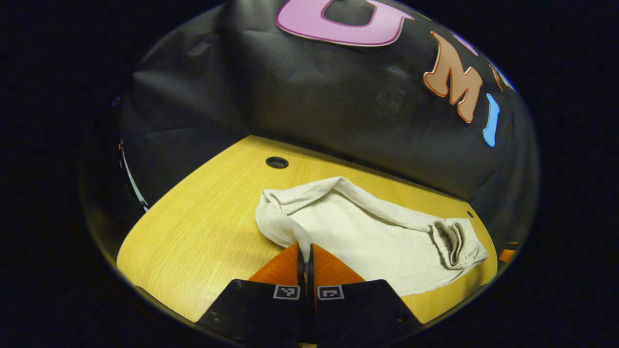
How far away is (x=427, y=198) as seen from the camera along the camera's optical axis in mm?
391

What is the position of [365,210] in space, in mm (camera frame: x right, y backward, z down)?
(95, -246, 64)

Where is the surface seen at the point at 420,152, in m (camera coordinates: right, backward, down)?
(0.335, -0.375, -0.086)

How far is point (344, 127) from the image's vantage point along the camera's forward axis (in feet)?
1.160

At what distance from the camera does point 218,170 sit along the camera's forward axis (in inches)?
10.36

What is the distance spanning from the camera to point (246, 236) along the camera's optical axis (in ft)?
0.551

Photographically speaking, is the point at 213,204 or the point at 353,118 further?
the point at 353,118

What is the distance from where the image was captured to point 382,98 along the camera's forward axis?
284 mm

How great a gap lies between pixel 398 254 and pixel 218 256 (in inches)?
9.70

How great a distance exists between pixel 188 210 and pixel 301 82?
0.341 meters

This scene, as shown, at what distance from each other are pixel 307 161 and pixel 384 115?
23.4cm

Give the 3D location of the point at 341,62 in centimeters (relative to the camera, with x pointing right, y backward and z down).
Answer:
(6.5, -23.1, -26.9)

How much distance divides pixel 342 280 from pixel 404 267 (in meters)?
0.161

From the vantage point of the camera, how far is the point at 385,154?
1.306 ft

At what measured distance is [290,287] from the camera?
6.4 centimetres

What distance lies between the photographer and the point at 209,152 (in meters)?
0.373

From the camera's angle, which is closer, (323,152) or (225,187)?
(225,187)

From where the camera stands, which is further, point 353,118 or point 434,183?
point 434,183

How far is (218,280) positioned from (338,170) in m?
0.353

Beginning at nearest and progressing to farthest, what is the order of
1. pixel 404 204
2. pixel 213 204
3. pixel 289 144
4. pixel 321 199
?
1. pixel 213 204
2. pixel 321 199
3. pixel 404 204
4. pixel 289 144

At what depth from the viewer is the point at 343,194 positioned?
0.830 feet

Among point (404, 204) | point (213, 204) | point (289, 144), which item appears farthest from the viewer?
point (289, 144)

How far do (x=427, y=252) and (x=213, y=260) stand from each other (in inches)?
13.02
